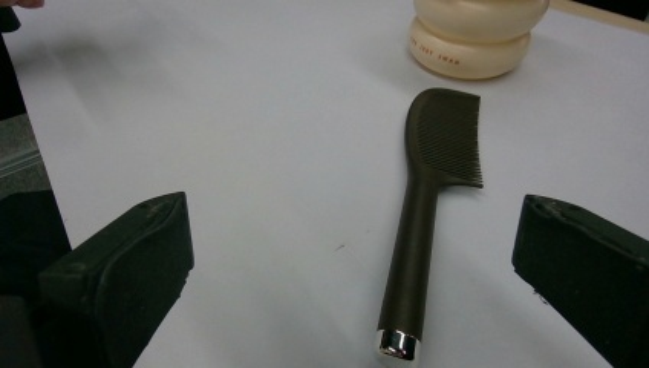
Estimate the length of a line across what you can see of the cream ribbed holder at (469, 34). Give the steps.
Physical size ~ 9.2 cm
Opposite edges: (410, 39), (528, 39)
Size in the image = 528 - 410 = 118 px
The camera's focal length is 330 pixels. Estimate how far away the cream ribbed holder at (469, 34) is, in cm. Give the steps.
Distance from the camera = focal length * physical size / size in the image = 330 * 9.2 / 118 = 25.7 cm
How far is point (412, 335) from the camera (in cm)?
13.5
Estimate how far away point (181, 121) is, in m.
0.260
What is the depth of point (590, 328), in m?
0.072
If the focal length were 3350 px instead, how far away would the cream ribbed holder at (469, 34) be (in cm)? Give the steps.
Distance from the camera = focal length * physical size / size in the image = 3350 * 9.2 / 118 = 261.2 cm
